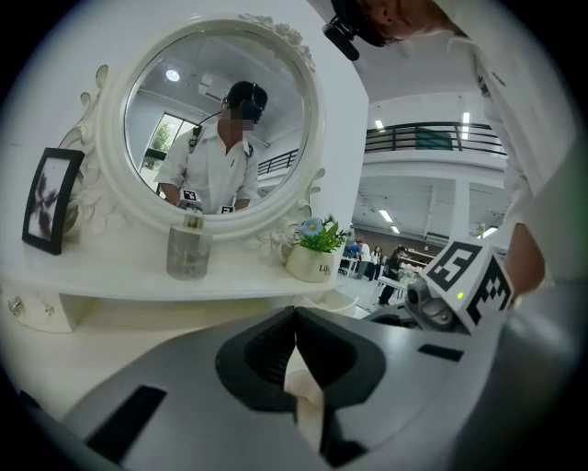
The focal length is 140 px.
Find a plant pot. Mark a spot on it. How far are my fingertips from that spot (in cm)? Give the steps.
Where the fingertips would meet: pixel (303, 300), depth ≈ 11.0 cm
Plant pot: pixel (309, 265), depth ≈ 31.5 cm
Ahead = object depth - fingertip depth = 31.5 - 11.0 = 20.5 cm
Right of the fingertips ≈ 2.7 cm
Down from the fingertips ≈ 1.3 cm
Total distance = sqrt(ahead^2 + right^2 + down^2) = sqrt(20.5^2 + 2.7^2 + 1.3^2) = 20.7 cm
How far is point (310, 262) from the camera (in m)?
0.316
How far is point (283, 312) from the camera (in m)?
0.099
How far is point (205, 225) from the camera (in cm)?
22.6
